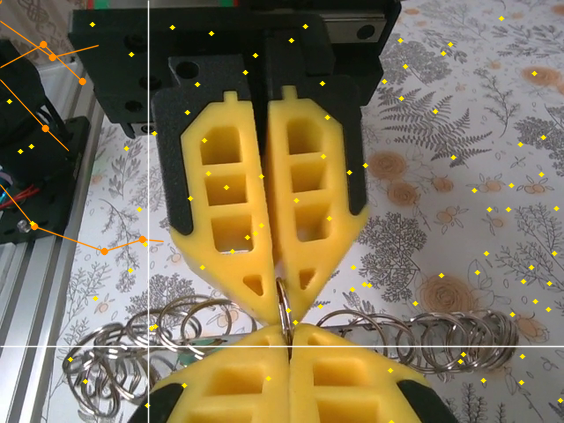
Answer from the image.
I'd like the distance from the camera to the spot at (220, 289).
0.096 m

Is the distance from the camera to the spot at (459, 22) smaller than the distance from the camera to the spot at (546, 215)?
no

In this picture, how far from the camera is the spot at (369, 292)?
0.270 m

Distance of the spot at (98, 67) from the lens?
0.099 m

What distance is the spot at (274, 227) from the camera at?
0.097 m

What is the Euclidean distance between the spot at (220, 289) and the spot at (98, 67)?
0.073 m

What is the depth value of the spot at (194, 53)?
0.101 m

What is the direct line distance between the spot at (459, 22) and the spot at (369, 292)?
0.465 m

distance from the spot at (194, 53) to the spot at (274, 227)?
0.056 m

